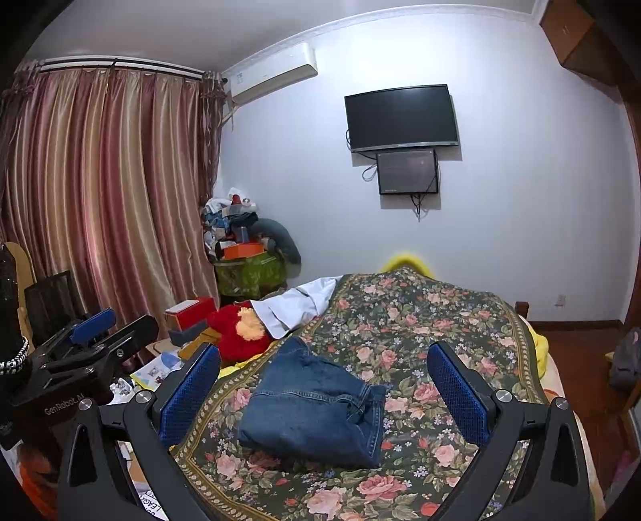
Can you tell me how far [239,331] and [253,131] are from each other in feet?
6.164

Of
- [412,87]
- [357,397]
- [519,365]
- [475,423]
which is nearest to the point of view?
[475,423]

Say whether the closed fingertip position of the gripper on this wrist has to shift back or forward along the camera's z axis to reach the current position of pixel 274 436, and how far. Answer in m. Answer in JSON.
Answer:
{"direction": "forward", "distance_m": 0.196}

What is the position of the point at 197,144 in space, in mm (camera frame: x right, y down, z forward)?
(-1153, -1165, 1842)

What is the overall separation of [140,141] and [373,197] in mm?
1863

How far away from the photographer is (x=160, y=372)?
2.578 feet

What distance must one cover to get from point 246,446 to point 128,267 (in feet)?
5.135

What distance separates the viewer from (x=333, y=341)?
711mm

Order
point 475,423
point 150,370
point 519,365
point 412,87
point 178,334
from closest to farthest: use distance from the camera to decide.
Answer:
1. point 475,423
2. point 519,365
3. point 150,370
4. point 178,334
5. point 412,87

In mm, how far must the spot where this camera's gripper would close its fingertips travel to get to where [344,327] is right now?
694

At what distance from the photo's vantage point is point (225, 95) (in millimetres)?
1874

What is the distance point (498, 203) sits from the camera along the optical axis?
4.197ft

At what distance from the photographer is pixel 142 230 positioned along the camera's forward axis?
4.681 feet

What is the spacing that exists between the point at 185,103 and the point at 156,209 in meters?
1.089

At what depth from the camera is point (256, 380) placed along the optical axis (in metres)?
0.530

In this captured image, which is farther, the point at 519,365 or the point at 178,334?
the point at 178,334

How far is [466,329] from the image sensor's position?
615 mm

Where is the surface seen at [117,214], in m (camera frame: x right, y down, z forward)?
(-1.420, -0.387, 1.231)

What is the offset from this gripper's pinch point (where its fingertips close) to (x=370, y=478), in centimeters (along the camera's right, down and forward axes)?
(6.8, 26.6, 13.0)

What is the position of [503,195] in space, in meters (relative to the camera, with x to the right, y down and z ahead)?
(1.190, -0.492, 1.244)

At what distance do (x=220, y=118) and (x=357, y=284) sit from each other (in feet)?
7.019

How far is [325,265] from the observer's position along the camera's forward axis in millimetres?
1995

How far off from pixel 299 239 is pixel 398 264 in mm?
826

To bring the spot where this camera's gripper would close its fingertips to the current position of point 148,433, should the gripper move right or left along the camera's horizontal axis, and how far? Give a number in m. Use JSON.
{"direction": "left", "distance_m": 0.055}

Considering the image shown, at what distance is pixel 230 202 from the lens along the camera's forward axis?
195.6 cm

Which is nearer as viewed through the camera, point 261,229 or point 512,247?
point 512,247

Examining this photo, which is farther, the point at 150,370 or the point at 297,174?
the point at 297,174
